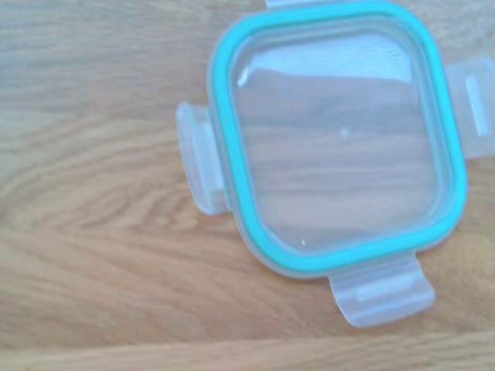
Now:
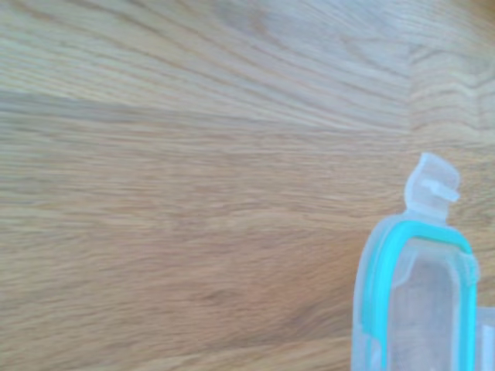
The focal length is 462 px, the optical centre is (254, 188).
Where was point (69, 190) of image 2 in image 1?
out of view
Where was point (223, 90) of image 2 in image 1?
out of view
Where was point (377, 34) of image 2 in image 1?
out of view
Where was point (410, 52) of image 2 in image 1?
out of view
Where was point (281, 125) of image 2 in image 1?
out of view
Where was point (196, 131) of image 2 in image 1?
out of view
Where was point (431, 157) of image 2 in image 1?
out of view
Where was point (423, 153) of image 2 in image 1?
out of view
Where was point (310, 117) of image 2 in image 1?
out of view
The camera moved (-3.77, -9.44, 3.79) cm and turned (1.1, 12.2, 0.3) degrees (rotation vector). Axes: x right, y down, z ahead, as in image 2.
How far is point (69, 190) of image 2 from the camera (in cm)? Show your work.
Match in image 1: out of view, so can't triangulate
Depth by eye ≈ 17.5 cm
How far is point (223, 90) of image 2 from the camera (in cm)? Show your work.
Match in image 1: out of view, so can't triangulate
Depth by eye ≈ 20.4 cm
